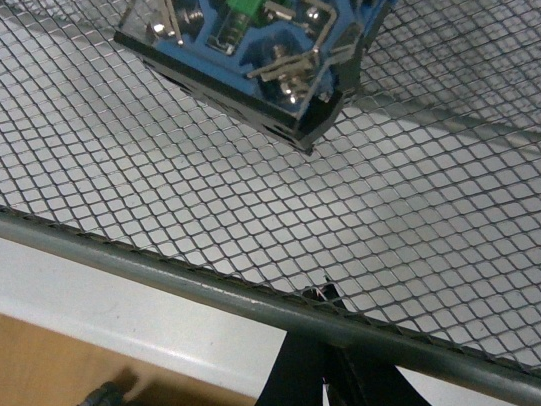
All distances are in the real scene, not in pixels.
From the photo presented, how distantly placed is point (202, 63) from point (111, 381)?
1.073 meters

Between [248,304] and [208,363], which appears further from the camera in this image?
[208,363]

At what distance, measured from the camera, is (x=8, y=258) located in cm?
18.4

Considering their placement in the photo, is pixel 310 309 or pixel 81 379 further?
pixel 81 379

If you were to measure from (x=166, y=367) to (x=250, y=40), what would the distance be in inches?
5.78

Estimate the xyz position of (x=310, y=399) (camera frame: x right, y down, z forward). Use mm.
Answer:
(7, 32, 65)

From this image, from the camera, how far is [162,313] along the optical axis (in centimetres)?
17.5

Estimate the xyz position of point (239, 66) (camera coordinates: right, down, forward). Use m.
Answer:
(-0.006, -0.028, 0.081)

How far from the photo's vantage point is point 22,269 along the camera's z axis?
183 millimetres

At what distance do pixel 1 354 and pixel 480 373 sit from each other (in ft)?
4.073

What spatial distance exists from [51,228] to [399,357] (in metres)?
0.073

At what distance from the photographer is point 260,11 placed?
0.254 feet

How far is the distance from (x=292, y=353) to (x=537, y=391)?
4.5cm

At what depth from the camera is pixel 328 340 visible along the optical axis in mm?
76

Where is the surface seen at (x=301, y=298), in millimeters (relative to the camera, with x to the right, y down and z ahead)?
(6, 20, 82)

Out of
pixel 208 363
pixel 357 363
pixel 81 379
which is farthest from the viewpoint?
pixel 81 379

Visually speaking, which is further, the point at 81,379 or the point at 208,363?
the point at 81,379

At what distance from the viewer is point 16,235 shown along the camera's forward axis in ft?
0.260

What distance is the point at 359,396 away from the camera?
0.216 feet

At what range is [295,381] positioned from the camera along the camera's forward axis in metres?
0.068

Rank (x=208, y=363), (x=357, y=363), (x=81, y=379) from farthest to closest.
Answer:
(x=81, y=379) > (x=208, y=363) > (x=357, y=363)

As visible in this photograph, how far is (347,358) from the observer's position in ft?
0.237

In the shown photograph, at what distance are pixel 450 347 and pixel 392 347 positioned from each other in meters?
0.011
